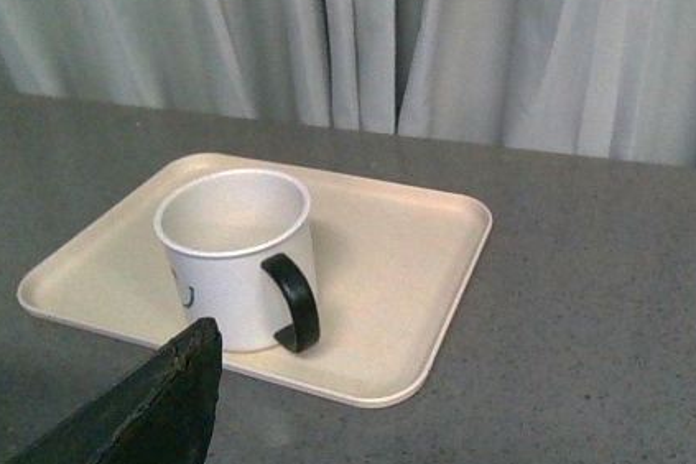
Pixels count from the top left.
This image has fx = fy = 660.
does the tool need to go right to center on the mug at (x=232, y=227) Nope.
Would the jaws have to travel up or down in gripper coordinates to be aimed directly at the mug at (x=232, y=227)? Down.
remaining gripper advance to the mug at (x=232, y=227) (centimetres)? 30.9 cm.
